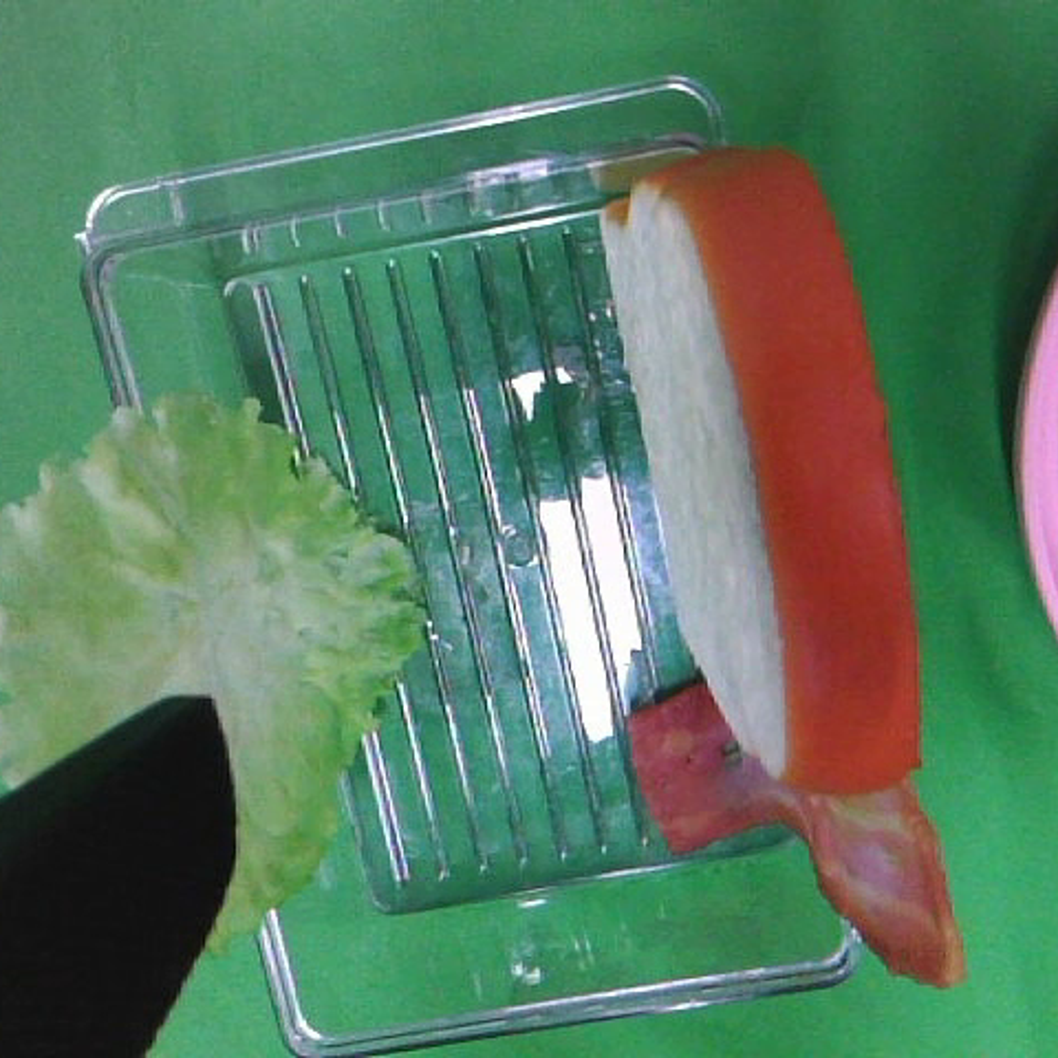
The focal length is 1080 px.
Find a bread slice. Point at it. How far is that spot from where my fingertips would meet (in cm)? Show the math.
Where the fingertips would meet: pixel (667, 765), depth ≈ 12.1 cm
Bread slice: pixel (743, 329), depth ≈ 13.7 cm
Forward = object depth − fingertip depth = 13.7 − 12.1 = 1.6 cm
Right of the fingertips ≈ 1.0 cm
Down from the fingertips ≈ -5.1 cm
Straight-line distance = √(forward² + right² + down²) = √(1.6² + 1.0² + (-5.1)²) = 5.4 cm
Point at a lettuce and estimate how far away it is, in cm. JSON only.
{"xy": [195, 560], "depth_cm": 23.4}
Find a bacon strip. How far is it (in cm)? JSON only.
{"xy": [876, 849], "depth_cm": 20.5}
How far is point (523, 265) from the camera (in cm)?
26.8
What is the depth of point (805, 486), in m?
0.14
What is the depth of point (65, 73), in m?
0.26
